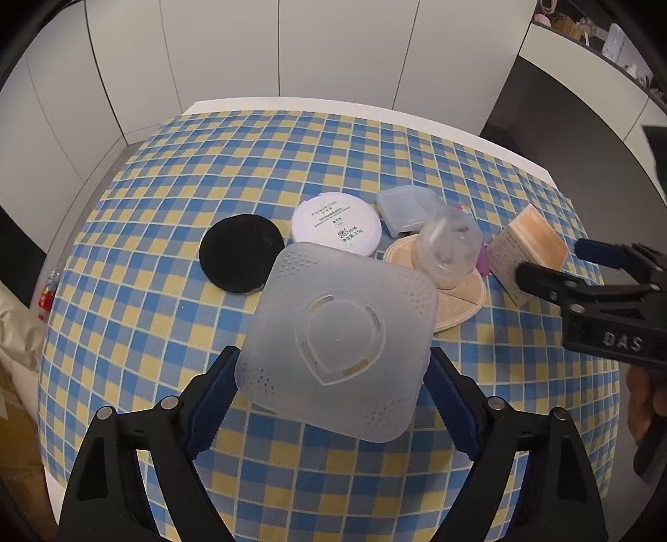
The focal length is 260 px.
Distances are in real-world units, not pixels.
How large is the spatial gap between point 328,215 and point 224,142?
150 mm

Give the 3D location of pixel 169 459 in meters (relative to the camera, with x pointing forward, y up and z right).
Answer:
(0.045, -0.047, -0.043)

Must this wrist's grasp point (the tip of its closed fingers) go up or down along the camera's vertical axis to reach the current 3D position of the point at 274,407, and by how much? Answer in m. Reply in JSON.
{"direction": "down", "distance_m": 0.018}

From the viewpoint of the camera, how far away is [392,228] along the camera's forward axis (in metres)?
0.161

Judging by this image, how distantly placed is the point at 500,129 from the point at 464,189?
5.826 ft

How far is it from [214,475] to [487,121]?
203.6 cm

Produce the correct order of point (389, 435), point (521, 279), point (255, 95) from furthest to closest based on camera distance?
point (255, 95), point (521, 279), point (389, 435)

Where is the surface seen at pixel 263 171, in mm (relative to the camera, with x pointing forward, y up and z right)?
(191, 91, -56)

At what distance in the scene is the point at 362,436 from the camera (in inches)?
3.62

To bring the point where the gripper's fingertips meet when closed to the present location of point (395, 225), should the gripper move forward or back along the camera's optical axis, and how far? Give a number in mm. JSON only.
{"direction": "forward", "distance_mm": 29}

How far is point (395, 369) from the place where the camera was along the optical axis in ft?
0.321

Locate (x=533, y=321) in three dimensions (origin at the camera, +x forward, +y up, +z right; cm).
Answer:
(15.2, -3.1, 15.8)

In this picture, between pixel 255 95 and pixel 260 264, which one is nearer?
pixel 260 264

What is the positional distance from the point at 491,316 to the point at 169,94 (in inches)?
52.06

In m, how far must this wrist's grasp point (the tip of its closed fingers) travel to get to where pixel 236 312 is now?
0.058

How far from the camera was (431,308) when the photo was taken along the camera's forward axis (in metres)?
0.106

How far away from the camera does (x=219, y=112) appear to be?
9.37 inches

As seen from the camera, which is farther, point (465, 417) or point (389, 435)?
point (389, 435)

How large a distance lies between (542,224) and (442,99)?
1.010 meters

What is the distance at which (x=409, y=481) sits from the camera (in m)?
0.104

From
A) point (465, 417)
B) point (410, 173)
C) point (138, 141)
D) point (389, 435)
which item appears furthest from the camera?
point (138, 141)

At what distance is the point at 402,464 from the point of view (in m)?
0.109

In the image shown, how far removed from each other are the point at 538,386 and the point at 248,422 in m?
0.195

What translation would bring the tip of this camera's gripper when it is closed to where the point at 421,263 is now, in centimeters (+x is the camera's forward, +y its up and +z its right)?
(0.4, 4.5, 4.9)

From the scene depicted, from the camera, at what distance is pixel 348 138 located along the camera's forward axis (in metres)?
0.221

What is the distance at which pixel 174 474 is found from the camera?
1.60 inches

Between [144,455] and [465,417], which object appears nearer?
[465,417]
